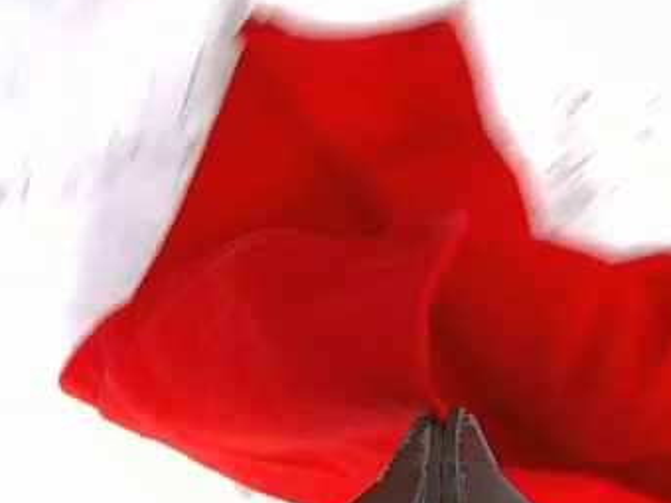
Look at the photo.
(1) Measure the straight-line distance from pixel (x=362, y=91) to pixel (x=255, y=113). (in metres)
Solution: 0.046 meters
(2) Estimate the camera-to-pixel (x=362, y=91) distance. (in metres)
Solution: 0.345 meters
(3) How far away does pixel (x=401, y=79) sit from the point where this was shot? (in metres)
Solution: 0.350 meters
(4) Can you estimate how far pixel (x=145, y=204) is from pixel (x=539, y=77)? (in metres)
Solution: 0.189 meters
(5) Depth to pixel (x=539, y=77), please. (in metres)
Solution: 0.371 meters
